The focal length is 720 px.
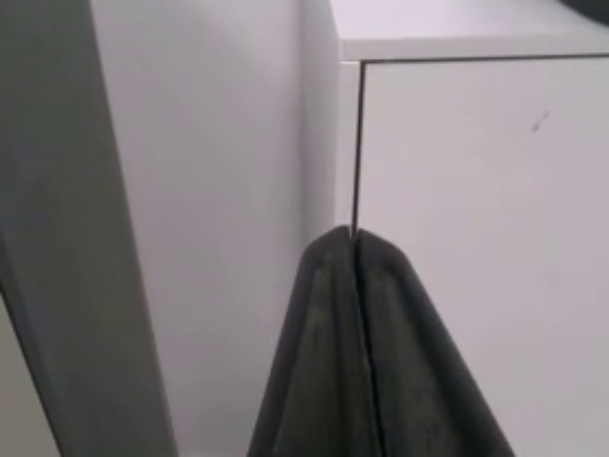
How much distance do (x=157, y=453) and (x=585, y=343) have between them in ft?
1.467

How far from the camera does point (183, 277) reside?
666 mm

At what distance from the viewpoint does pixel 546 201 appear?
0.366m

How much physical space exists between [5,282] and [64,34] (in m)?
0.184

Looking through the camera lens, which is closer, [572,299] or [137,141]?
[572,299]

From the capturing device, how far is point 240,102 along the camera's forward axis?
22.66 inches

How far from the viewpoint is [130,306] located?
24.16 inches

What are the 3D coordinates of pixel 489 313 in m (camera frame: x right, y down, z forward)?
(0.102, 0.047, 0.398)

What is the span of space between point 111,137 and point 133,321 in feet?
0.528

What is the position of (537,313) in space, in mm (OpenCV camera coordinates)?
(130, 48, 400)

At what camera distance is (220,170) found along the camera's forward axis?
60.8cm

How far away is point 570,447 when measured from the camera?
469 mm

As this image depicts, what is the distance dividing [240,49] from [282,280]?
8.86 inches

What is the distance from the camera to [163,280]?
26.24 inches

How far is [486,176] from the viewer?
35.6 cm

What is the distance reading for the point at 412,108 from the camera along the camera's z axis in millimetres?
340

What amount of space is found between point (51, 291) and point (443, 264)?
222 millimetres

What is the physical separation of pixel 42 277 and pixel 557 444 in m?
0.341

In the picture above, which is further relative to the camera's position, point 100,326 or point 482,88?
point 100,326

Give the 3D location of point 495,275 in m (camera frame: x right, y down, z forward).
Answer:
(0.102, 0.026, 0.385)
